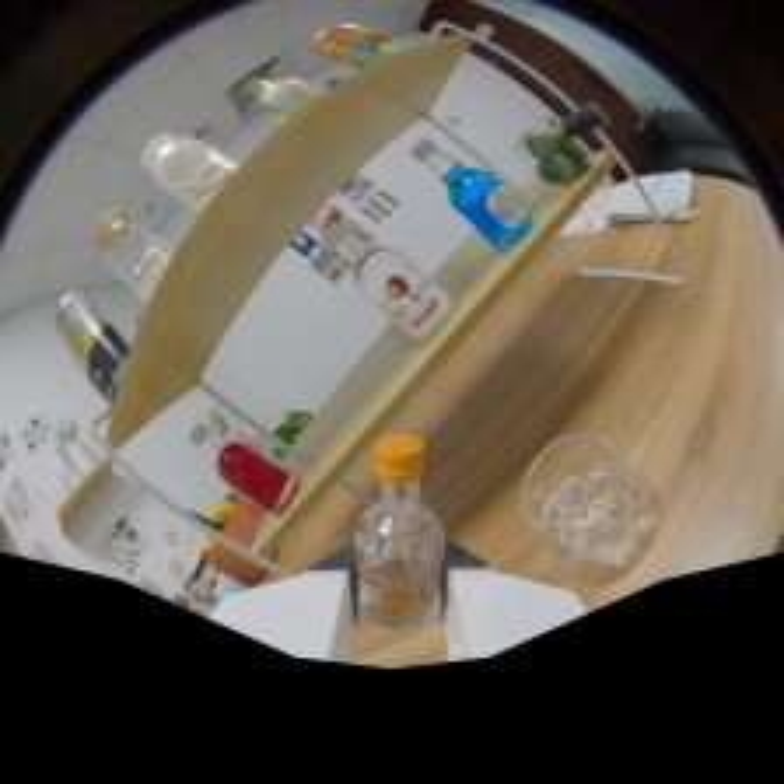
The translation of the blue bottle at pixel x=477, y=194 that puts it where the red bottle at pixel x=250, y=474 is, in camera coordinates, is 166 millimetres to the left, 194 millimetres down and 49 millimetres forward.
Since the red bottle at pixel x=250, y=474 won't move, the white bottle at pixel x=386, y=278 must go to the left in the image to meet it.
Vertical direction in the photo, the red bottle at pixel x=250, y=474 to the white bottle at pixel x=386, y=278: up.
